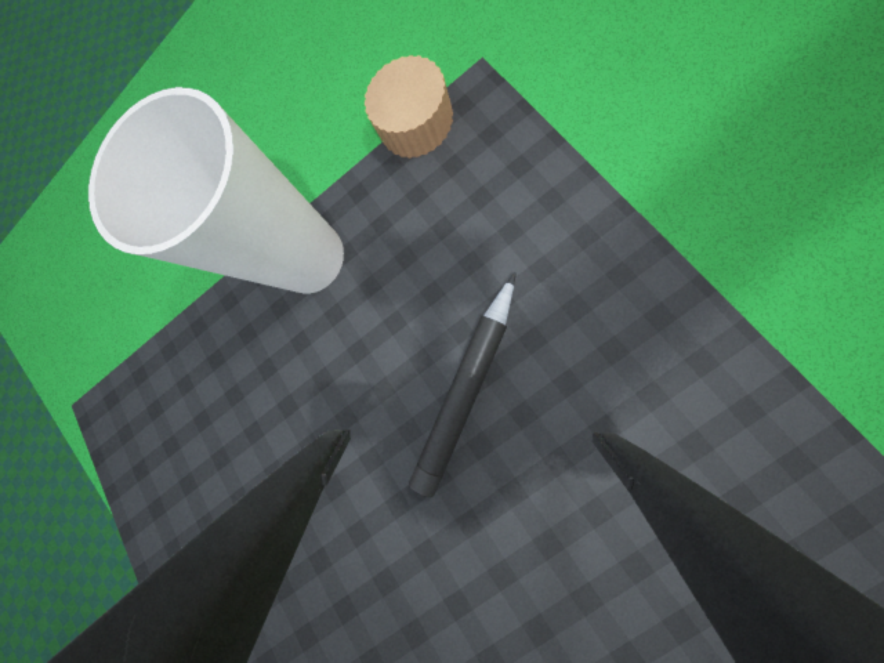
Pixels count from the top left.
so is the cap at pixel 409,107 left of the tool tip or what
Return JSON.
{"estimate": true}
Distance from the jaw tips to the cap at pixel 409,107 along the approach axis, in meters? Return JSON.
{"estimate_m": 0.116}
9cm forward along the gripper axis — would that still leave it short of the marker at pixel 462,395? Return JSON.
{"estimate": false}
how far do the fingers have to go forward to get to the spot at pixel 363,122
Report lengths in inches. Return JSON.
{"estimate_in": 6.1}
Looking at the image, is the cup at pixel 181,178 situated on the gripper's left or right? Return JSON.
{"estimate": "left"}
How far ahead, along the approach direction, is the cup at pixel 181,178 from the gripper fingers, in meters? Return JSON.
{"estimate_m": 0.063}
